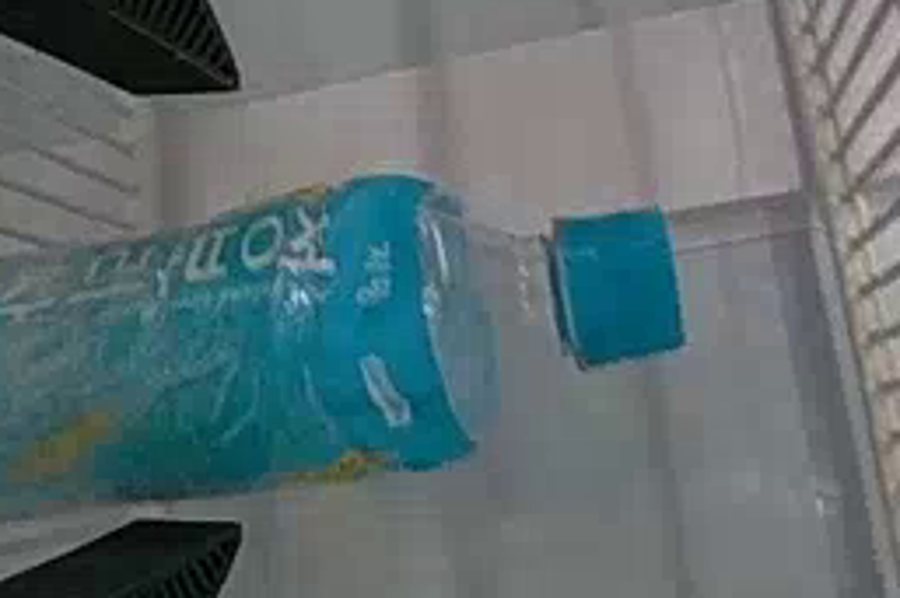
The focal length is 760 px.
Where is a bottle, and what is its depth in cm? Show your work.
Position in the image: (260, 347)
Edges: (246, 209), (286, 479)
Apparent span = sqrt((286 - 246)^2 + (479 - 209)^2) = 273 px
Actual span ≈ 5.4 cm
Distance from the camera = focal length * actual span / apparent span = 760 * 5.4 / 273 = 15.0 cm
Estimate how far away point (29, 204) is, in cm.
31.6
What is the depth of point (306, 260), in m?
0.14
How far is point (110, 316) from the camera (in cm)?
14.5
